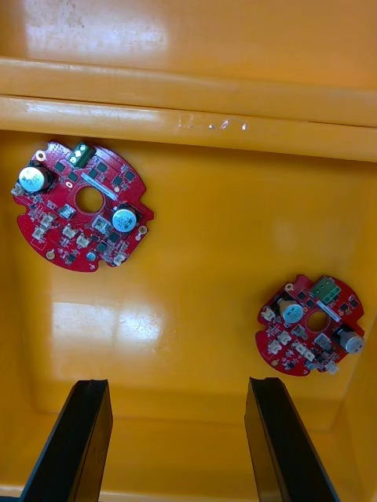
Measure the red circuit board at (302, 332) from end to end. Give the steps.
Actual size: about 8.9 cm
Endpoints: (270, 365), (348, 287)
Size in the image = sqrt((348 - 270)^2 + (365 - 287)^2) = 110 px
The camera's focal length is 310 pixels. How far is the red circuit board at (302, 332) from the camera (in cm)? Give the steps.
Distance from the camera = focal length * actual size / size in the image = 310 * 8.9 / 110 = 25.1 cm
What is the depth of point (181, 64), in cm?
18.9
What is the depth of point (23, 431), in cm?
28.0
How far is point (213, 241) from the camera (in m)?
0.233
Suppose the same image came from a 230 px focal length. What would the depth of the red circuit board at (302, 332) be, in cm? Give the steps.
Distance from the camera = focal length * actual size / size in the image = 230 * 8.9 / 110 = 18.6 cm
